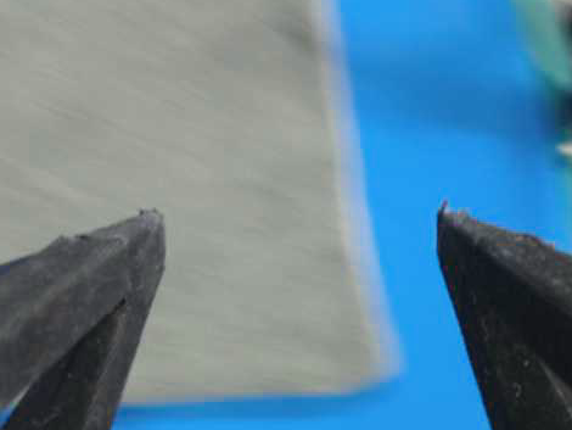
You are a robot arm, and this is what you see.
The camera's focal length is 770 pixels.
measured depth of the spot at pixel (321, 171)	14in
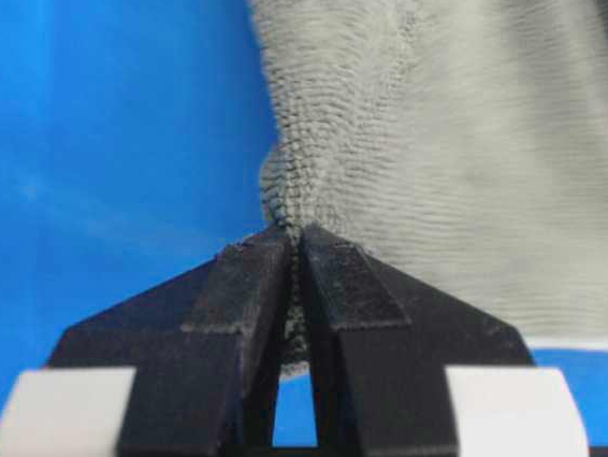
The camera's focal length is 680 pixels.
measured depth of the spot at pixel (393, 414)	3in
